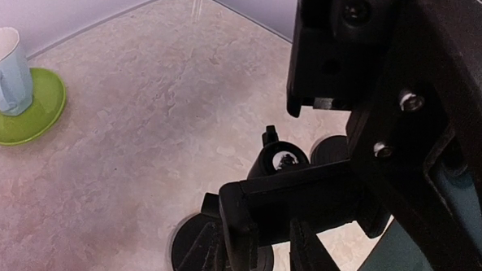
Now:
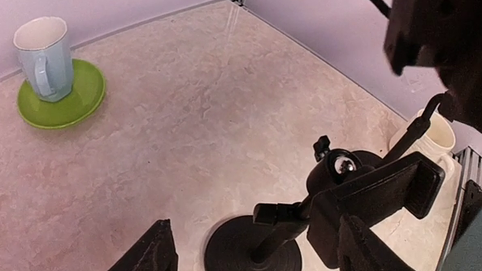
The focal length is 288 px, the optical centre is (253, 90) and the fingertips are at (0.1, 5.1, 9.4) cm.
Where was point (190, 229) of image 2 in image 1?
[164, 235]
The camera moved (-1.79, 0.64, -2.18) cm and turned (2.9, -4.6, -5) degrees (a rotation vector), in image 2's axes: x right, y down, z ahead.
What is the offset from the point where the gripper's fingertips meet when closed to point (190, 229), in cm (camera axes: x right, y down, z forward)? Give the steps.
In image 1: (164, 235)
Lens distortion: too large to triangulate
Estimated depth ≈ 30.3 cm
Right of the camera ≈ -7.3 cm
Down from the camera ≈ 16.1 cm
From the fingertips = (right, down, depth) − fingertips = (-7.3, 16.1, 30.3) − (0.1, 5.1, 9.4) = (-7.4, 11.0, 20.9) cm
Between the fingers? no
